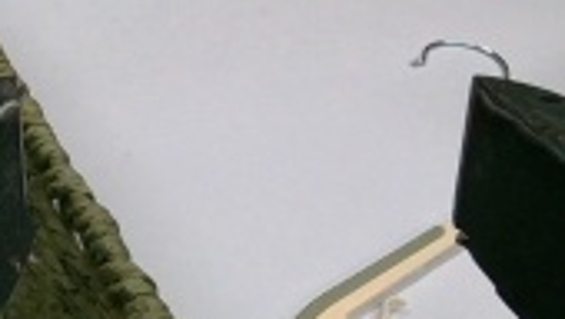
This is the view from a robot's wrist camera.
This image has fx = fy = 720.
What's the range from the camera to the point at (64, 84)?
Looks like 36.2 cm.
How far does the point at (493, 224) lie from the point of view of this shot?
Approximately 10.1 cm.
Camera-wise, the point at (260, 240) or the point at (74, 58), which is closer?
The point at (260, 240) is in front.
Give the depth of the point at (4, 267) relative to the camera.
Roughly 9.1 cm from the viewpoint.
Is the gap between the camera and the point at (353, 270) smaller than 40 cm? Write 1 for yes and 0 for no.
1
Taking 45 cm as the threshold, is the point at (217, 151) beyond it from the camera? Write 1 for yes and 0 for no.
0
